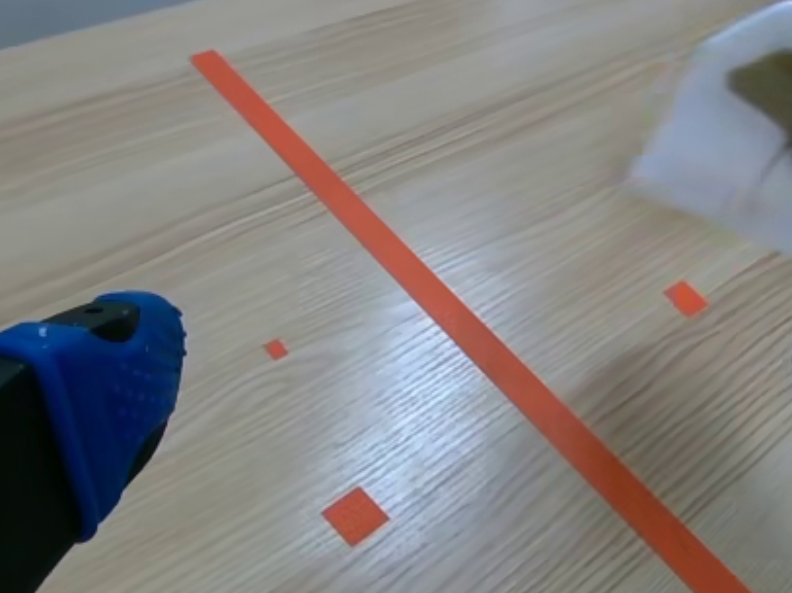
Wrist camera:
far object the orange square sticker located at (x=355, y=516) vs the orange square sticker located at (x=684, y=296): The orange square sticker located at (x=684, y=296)
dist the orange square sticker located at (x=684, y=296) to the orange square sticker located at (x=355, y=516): 217 millimeters
